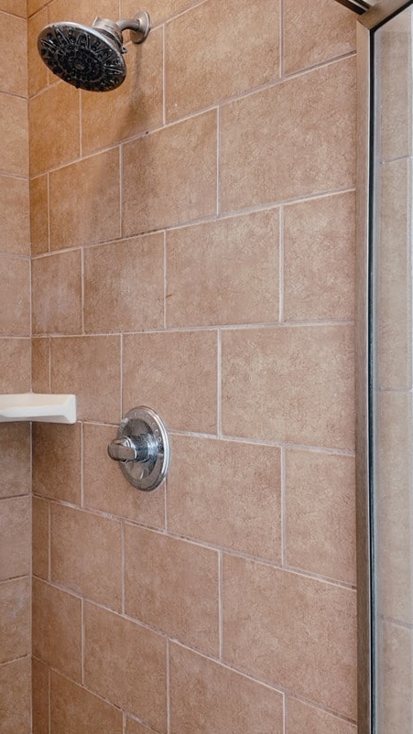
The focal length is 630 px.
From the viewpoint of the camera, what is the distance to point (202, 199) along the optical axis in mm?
1016

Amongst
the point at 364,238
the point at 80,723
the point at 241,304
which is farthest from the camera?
the point at 80,723

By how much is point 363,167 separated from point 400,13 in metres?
0.18

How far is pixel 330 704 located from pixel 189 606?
0.93 feet

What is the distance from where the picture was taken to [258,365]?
936mm

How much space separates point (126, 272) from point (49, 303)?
0.22 meters

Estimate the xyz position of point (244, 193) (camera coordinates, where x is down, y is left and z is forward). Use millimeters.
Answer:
(-264, -58, 952)

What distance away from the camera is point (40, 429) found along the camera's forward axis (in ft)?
4.37

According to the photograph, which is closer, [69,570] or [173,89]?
[173,89]

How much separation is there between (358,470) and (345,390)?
0.11m

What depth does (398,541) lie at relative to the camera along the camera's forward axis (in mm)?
766

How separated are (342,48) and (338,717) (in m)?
0.89

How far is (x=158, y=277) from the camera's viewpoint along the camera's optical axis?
1093 millimetres

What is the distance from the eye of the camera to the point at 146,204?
1.11 meters

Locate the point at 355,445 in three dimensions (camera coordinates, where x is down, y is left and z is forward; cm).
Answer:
(10, -19, 81)

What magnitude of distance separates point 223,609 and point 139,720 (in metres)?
0.33

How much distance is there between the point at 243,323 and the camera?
96 cm

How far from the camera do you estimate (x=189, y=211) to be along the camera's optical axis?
1.04 metres

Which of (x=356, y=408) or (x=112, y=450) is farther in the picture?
(x=112, y=450)

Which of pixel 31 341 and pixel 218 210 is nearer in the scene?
pixel 218 210

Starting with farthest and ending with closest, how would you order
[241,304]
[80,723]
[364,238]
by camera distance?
[80,723], [241,304], [364,238]

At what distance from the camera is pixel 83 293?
1231 millimetres

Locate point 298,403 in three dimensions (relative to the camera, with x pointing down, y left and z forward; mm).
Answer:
(51, -130, 885)
